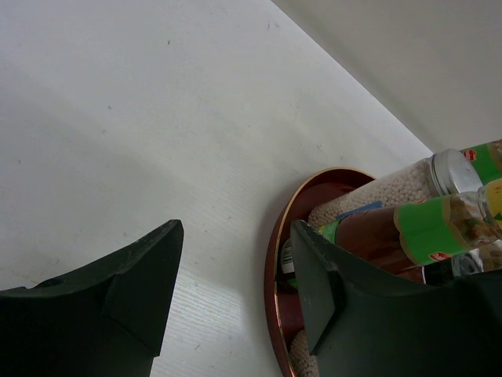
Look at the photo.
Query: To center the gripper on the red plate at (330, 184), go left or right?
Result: right
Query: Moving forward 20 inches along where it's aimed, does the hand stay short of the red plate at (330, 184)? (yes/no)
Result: no
